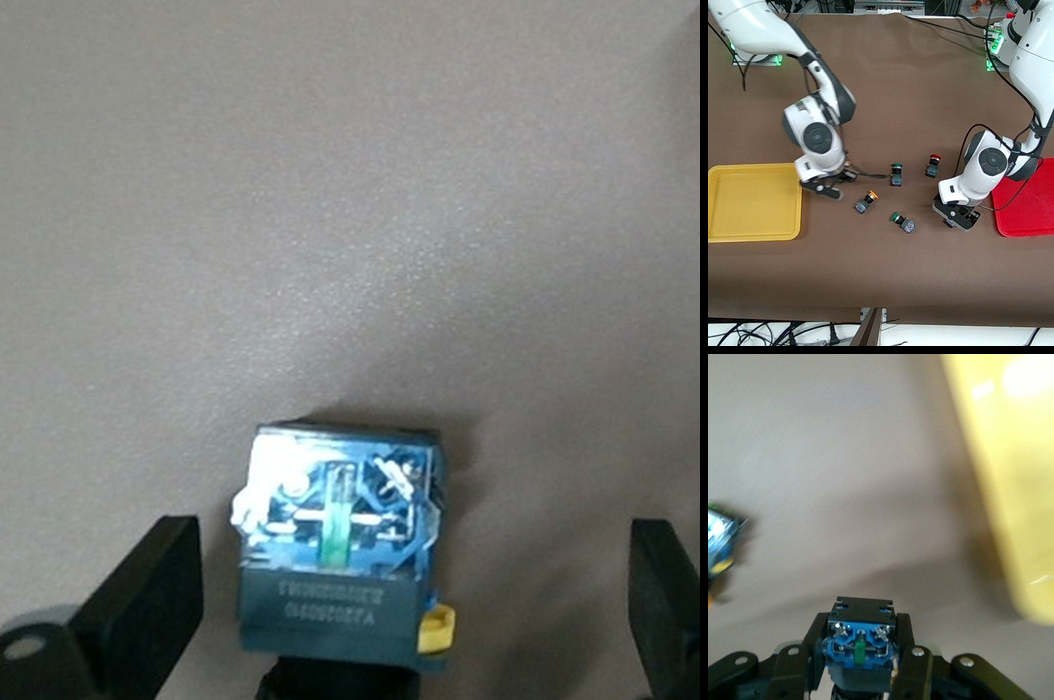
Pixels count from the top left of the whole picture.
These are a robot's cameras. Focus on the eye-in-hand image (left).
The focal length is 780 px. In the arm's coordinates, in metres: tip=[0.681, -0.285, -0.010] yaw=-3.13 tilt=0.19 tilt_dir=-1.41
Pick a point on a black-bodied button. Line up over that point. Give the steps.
Black-bodied button: pixel (342, 551)
Going straight down, the gripper lands at: (416, 540)
Error right in the image ≈ -0.010 m
Error up in the image ≈ 0.007 m
Image right, in the arm's axes = (cos(yaw), sin(yaw)) = (cos(-3.13), sin(-3.13)) = (-1.000, -0.012)
Image up, in the arm's axes = (-sin(yaw), cos(yaw)) = (0.012, -1.000)
Move = error right · image right + error up · image up = -0.010 · (-1.000, -0.012) + 0.007 · (0.012, -1.000) = (0.010, -0.007) m
Target = tip + move = (0.681, -0.285) + (0.010, -0.007) = (0.691, -0.292) m
Distance to move = √(0.010² + (-0.007)²) = 0.012 m
Lined up before the move (within 0.02 m)? 0.012 < 0.02, so yes
